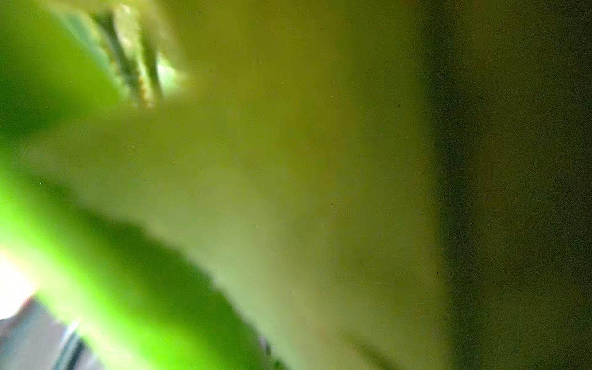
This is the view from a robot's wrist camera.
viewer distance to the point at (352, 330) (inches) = 2.2
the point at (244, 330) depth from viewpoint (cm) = 6.2
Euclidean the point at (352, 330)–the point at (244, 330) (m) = 0.032
